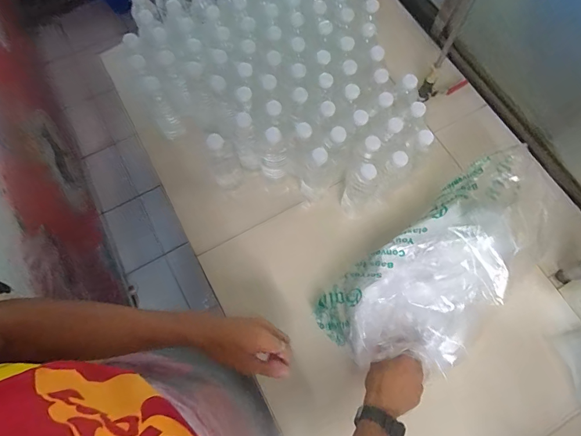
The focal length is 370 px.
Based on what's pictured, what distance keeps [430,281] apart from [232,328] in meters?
0.373

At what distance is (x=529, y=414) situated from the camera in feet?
2.169

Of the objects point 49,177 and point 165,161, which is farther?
point 49,177

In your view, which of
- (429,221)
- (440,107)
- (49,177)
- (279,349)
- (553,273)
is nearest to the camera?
(279,349)

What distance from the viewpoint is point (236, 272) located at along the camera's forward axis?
0.782 m

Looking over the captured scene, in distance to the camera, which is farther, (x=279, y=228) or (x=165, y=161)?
(x=165, y=161)

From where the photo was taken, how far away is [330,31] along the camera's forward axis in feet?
2.430

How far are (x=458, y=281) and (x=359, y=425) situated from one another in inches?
11.70

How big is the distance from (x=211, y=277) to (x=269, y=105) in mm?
367

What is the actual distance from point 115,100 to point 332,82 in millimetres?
1341

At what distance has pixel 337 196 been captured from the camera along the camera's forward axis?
784 millimetres

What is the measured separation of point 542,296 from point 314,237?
1.467ft

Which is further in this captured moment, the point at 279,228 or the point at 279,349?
the point at 279,228

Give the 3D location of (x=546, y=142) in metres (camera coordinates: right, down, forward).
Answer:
(0.567, -0.166, 0.808)

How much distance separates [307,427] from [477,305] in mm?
388

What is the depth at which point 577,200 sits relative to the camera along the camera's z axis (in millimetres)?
792

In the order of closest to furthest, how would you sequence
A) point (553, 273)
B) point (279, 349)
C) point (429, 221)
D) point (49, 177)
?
point (279, 349)
point (429, 221)
point (553, 273)
point (49, 177)

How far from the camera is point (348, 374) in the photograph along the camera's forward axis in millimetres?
718

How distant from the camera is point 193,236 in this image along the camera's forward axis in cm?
77.5

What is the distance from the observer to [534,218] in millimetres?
662

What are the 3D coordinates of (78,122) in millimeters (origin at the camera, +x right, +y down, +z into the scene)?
(-976, -439, 1706)

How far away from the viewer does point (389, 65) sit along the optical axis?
93.2 cm

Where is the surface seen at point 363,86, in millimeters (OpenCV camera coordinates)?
(140, -251, 704)
